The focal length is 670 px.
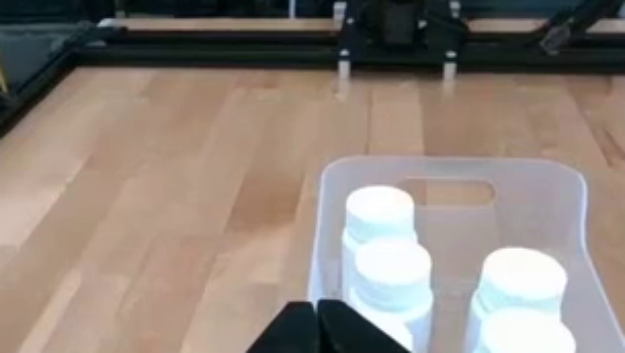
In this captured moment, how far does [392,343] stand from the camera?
0.287 ft

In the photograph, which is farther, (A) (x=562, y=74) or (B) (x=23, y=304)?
(A) (x=562, y=74)

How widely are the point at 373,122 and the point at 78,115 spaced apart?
0.940 feet

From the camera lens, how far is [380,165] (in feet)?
1.274

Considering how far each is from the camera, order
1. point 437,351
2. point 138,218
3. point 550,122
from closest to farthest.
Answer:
1. point 437,351
2. point 138,218
3. point 550,122

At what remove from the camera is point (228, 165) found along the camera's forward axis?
0.555 metres

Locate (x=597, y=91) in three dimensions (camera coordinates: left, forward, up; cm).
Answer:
(-27.1, 67.8, 8.0)

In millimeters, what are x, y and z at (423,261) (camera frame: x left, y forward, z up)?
(-53, 330, -42)

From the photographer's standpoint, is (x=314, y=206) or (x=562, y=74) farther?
(x=562, y=74)

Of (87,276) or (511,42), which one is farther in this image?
(511,42)

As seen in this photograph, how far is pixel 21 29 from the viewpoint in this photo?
3203mm

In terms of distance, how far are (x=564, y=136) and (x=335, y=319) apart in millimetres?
546

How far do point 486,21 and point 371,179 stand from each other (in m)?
0.464

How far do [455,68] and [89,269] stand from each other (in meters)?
0.448

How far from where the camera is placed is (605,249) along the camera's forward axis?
0.456 m

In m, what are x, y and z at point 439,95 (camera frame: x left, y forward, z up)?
(-0.122, 0.677, 0.079)

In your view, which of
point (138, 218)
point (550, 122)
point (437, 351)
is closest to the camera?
point (437, 351)

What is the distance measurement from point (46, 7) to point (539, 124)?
3.087 meters

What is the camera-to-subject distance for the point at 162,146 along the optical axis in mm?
581

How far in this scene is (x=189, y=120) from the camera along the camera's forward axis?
63.2 cm

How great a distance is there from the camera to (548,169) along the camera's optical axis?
379 mm

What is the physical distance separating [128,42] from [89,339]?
1.581 feet

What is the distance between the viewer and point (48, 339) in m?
0.371
